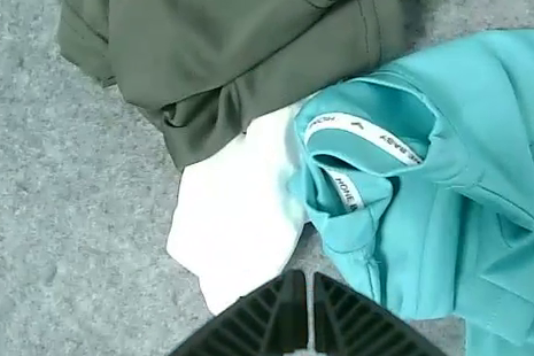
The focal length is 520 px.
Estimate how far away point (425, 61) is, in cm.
23.1
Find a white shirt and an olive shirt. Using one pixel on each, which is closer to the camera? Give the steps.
White shirt: pixel (239, 223), depth ≈ 24.7 cm
Olive shirt: pixel (223, 17), depth ≈ 21.9 cm
Comparison: 21.9 < 24.7
Closer to the camera: olive shirt
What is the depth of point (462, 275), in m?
0.24
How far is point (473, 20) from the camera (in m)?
0.27
